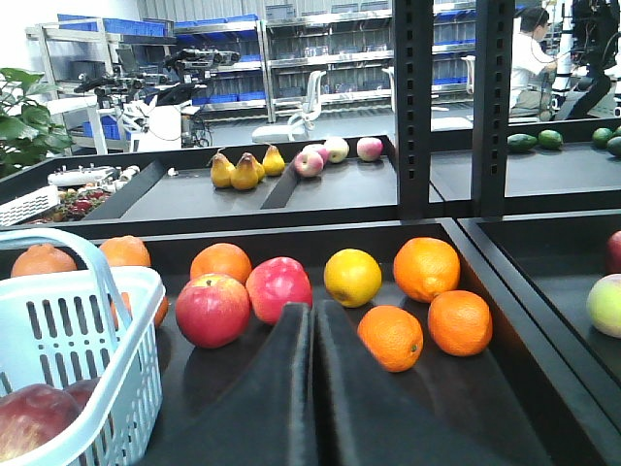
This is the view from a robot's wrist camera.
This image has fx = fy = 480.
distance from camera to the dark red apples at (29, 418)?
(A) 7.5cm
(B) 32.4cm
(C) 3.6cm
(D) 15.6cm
(B) 32.4cm

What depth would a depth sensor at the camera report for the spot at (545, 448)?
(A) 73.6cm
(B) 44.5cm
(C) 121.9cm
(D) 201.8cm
(B) 44.5cm

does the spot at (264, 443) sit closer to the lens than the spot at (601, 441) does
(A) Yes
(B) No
(A) Yes

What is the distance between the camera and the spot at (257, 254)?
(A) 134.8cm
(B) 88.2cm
(B) 88.2cm

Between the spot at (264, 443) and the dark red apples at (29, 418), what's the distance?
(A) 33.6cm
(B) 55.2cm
(A) 33.6cm

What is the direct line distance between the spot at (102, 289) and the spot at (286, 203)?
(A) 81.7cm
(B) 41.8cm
(A) 81.7cm

